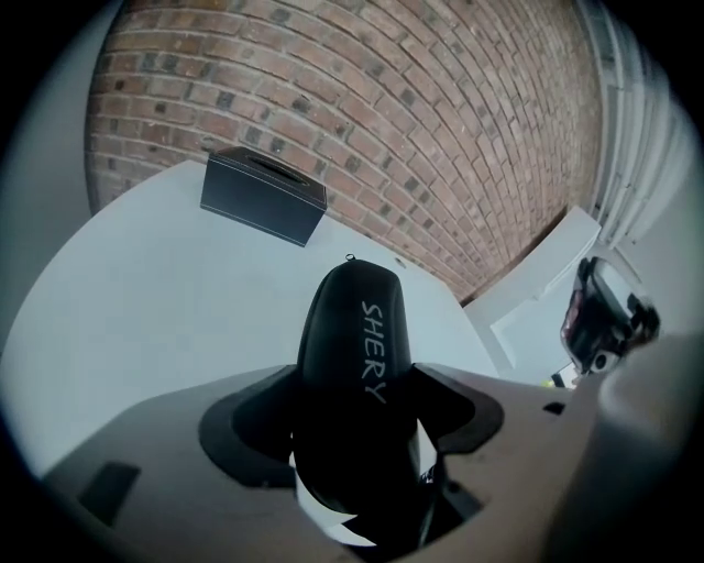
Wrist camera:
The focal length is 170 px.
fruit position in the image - fruit not found
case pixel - 354,342
